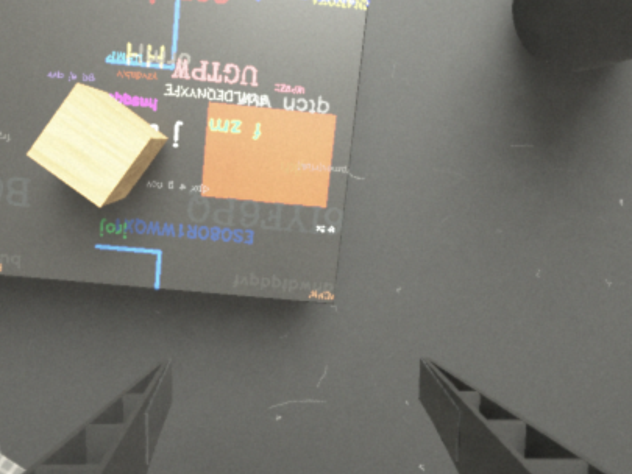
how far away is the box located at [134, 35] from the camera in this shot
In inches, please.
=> 8.3 in.
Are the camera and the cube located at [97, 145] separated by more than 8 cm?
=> Yep.
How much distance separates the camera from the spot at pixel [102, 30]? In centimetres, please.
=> 20.9 cm.
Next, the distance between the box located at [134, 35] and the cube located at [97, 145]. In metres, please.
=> 0.063 m.
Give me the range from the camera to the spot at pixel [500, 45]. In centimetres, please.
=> 28.6 cm.
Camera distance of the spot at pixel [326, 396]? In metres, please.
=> 0.317 m.
